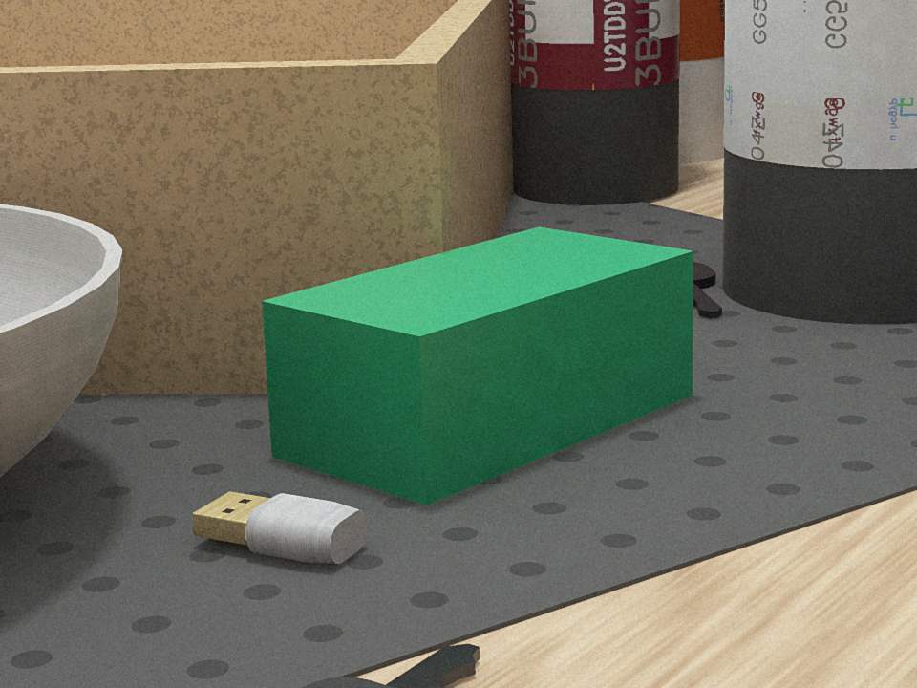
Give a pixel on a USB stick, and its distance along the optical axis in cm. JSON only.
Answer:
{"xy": [285, 526], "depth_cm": 29.8}

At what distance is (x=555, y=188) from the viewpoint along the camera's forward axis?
600mm

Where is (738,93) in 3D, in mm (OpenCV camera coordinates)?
(73, -65, 449)

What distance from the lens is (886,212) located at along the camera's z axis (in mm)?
430

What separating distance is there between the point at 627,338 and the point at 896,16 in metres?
0.118

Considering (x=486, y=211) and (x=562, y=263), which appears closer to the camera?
(x=562, y=263)

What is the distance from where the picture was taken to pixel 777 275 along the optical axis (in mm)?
447

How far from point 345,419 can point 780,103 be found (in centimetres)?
16.1

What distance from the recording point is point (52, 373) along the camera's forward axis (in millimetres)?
289

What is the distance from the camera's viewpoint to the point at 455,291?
34.8 cm

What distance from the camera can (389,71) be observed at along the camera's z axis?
0.375m

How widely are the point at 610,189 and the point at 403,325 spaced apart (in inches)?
11.13

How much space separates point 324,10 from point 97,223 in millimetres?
390

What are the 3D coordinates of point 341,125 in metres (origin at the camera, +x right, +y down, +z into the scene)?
(-0.026, -0.048, 0.379)

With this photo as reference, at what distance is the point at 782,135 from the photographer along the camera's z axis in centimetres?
43.6

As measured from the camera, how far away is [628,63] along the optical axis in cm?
58.5

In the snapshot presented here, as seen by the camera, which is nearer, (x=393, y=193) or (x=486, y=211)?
(x=393, y=193)
